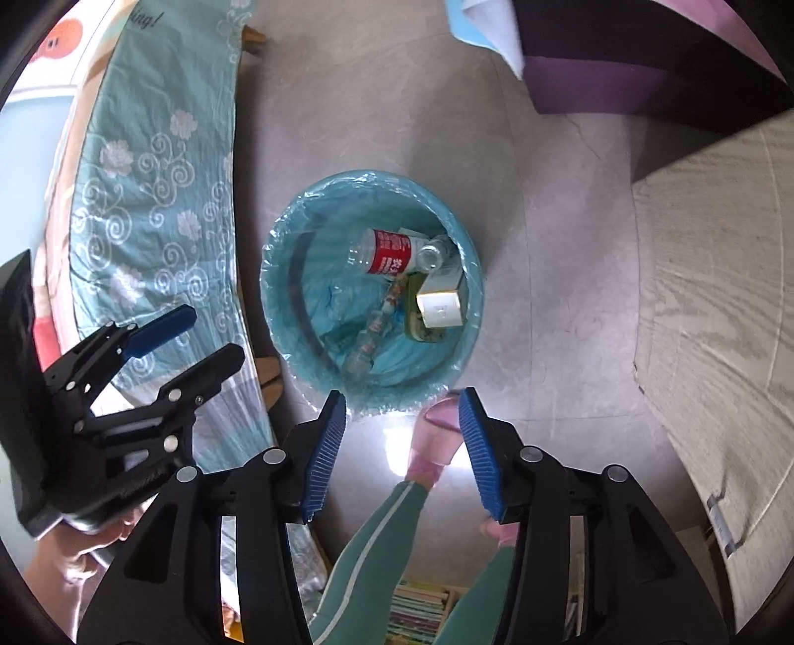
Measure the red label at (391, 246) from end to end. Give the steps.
Physical size ≈ 5.6 cm
Endpoints: (387, 274), (394, 232)
Size in the image = √((394 - 387)² + (274 - 232)²) = 43 px
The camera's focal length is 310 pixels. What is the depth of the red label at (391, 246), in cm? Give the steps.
Depth = focal length × physical size / size in the image = 310 × 5.6 / 43 = 40.4 cm
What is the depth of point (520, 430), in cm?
53.4
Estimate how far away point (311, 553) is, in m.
0.642
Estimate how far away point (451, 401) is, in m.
0.556
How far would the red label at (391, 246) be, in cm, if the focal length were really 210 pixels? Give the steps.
Depth = focal length × physical size / size in the image = 210 × 5.6 / 43 = 27.3 cm
